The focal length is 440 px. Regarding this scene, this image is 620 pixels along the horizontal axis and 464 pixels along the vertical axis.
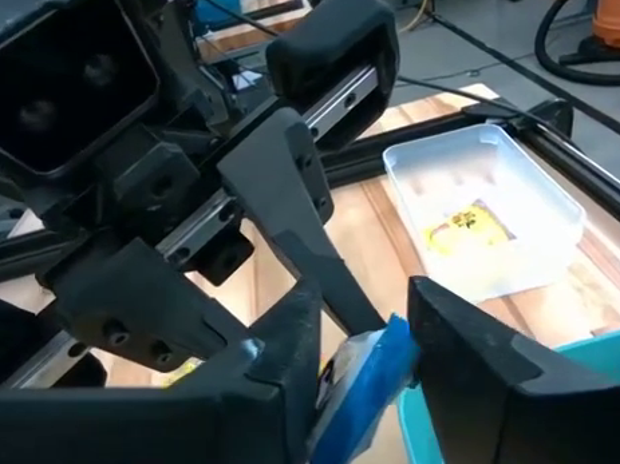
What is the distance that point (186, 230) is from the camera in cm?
14.2

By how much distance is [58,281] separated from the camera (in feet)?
0.402

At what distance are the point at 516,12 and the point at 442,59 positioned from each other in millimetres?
968

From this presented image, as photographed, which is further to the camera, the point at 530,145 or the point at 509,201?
the point at 530,145

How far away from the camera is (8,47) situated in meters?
0.093

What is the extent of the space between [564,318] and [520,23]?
351.4 cm

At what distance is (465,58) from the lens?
9.510 feet

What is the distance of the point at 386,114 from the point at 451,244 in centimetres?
33.8

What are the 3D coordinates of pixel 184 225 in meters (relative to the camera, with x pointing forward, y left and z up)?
(0.142, 0.040, 0.002)

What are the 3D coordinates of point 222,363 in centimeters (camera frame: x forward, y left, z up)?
(6.5, 1.3, -1.9)

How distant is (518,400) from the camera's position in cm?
5.6

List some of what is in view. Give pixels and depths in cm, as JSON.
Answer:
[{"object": "yellow candy", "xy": [466, 229], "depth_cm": 41.4}]

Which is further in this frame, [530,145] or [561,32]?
[561,32]

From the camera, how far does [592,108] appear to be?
6.835ft

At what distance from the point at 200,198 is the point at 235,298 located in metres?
0.311

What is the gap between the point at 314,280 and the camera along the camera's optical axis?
0.348 ft

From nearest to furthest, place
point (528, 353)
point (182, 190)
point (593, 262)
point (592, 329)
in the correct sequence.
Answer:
point (528, 353) < point (182, 190) < point (592, 329) < point (593, 262)

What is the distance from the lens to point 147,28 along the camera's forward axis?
0.113 m
